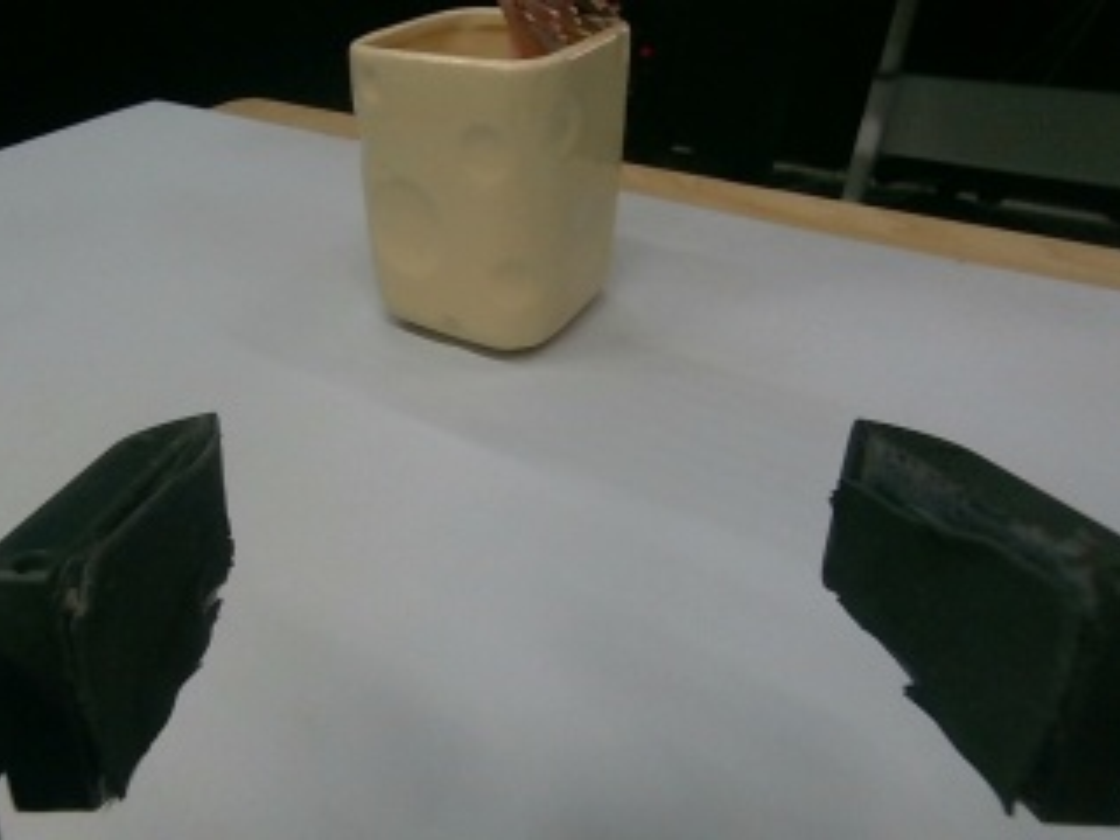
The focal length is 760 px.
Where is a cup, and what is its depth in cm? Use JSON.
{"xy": [491, 173], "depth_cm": 25.2}
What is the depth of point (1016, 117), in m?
1.350
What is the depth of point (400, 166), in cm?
27.0
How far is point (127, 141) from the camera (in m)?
0.550
